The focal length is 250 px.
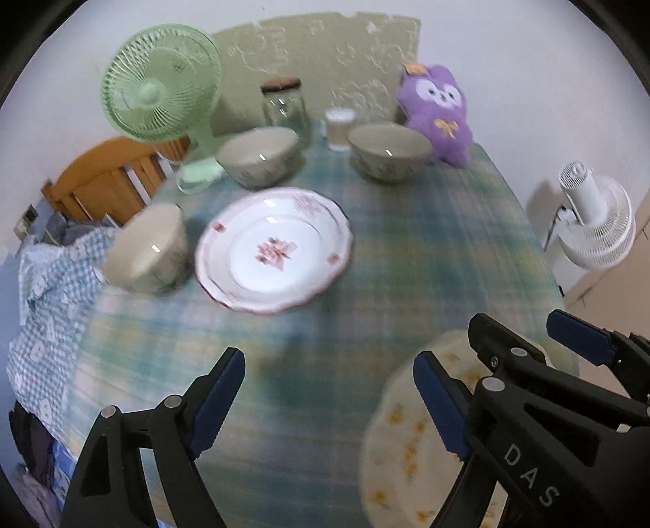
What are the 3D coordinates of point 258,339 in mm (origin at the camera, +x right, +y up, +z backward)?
(-68, -56, -237)

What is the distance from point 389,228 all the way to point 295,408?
23.5cm

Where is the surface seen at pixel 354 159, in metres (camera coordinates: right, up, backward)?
(0.047, 0.219, -0.402)

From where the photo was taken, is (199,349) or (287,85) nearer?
(199,349)

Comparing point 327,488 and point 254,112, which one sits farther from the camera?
point 254,112

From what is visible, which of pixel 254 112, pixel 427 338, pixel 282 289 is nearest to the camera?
pixel 427 338

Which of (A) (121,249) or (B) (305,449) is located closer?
(B) (305,449)

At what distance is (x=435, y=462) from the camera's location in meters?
0.158

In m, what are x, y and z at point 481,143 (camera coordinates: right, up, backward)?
(0.381, 0.345, -0.459)

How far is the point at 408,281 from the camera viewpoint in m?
0.262

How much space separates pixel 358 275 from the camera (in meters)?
0.270

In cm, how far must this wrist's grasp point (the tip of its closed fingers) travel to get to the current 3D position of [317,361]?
10.0

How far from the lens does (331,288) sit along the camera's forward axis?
0.264m

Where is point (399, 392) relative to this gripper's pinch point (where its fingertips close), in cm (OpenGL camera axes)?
(5.2, -4.4, -3.3)

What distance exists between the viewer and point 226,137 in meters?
0.462

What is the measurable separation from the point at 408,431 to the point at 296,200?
11.00 inches

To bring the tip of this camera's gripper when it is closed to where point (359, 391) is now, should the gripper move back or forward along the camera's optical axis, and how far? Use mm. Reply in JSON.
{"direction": "forward", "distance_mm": 74}

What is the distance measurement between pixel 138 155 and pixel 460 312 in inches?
33.05

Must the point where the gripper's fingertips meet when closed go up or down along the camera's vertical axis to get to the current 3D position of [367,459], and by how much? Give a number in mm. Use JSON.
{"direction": "down", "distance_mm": 86}

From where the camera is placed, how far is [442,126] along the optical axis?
338 mm

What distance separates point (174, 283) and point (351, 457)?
28.2cm

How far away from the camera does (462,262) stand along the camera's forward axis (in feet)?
0.889

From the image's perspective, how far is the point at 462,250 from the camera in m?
0.281

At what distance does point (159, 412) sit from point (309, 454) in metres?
0.159

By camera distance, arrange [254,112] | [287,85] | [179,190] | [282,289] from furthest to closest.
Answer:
[254,112] > [179,190] > [287,85] > [282,289]

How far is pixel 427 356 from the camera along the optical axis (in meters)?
0.102

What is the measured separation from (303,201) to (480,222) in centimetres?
25.2
